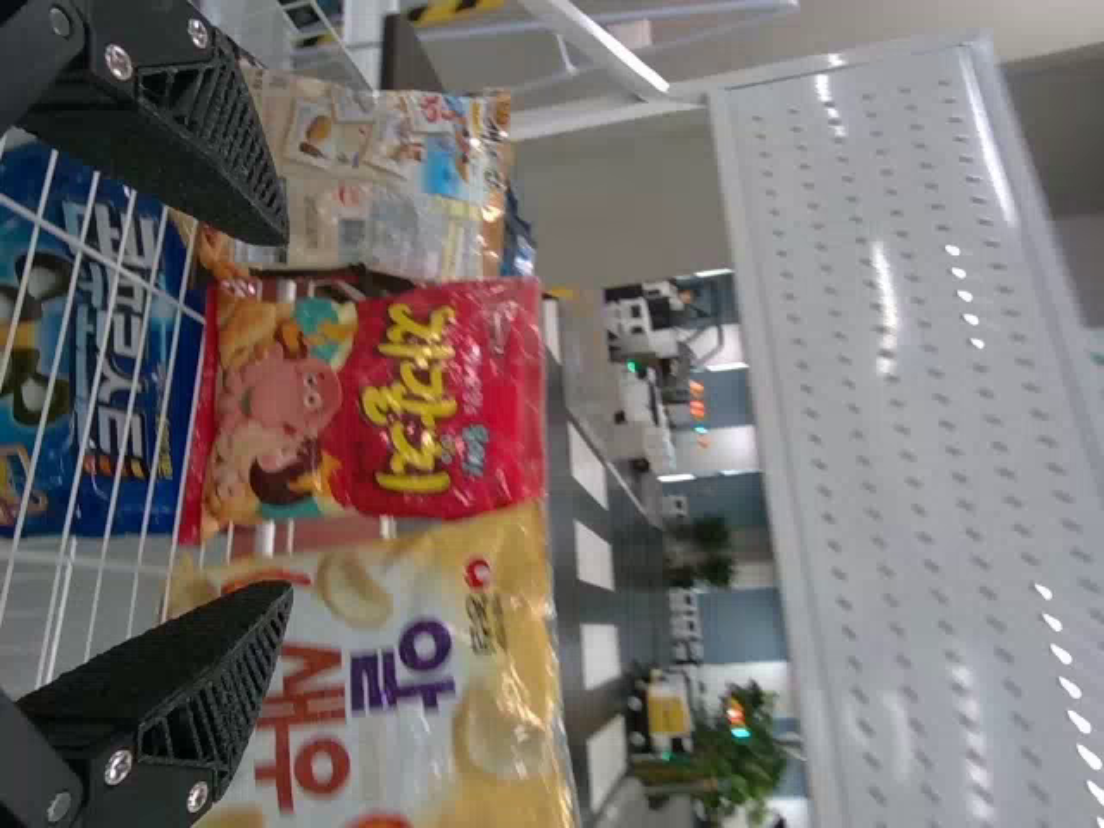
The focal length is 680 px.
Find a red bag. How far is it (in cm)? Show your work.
Location: (397, 406)
Opposite edges: (197, 417), (542, 403)
Size in pixels = sqrt((542 - 197)^2 + (417 - 403)^2) = 345 px
Physical size ≈ 21.3 cm
Distance from the camera = focal length * physical size / size in pixels = 680 * 21.3 / 345 = 42.0 cm
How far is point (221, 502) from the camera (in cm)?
39.4
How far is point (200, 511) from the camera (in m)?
0.40
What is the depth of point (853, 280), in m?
0.43
